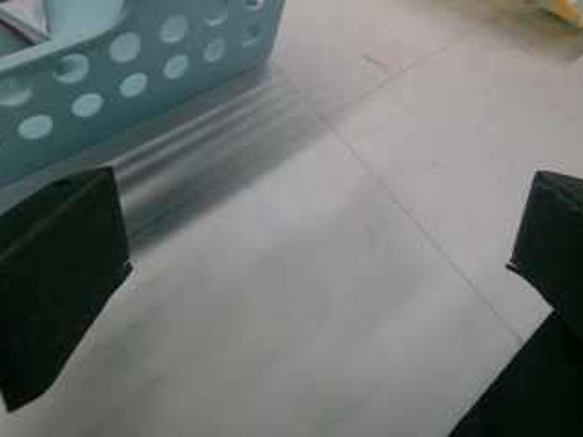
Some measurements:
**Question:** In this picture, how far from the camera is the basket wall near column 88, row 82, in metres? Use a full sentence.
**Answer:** Looking through the camera, the basket wall near column 88, row 82 is about 0.110 m away.

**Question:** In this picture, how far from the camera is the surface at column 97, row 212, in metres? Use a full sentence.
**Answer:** Looking through the camera, the surface at column 97, row 212 is about 0.076 m away.

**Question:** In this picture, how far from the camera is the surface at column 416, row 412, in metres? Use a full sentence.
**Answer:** Looking through the camera, the surface at column 416, row 412 is about 0.120 m away.

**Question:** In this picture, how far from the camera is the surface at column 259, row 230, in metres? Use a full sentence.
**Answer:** Looking through the camera, the surface at column 259, row 230 is about 0.134 m away.

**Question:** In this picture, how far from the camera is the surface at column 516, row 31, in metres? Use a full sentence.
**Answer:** Looking through the camera, the surface at column 516, row 31 is about 0.200 m away.

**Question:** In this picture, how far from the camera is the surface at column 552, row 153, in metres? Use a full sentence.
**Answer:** Looking through the camera, the surface at column 552, row 153 is about 0.172 m away.

